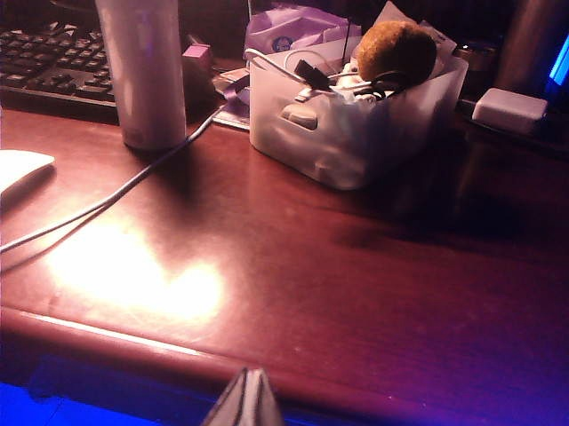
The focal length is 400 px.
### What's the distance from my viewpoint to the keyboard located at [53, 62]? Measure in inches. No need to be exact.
around 20 inches

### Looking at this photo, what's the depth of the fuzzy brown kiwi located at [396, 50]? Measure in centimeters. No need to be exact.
around 34 centimeters

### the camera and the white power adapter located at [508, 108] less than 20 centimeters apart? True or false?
false

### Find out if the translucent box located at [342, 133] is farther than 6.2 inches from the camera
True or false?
true

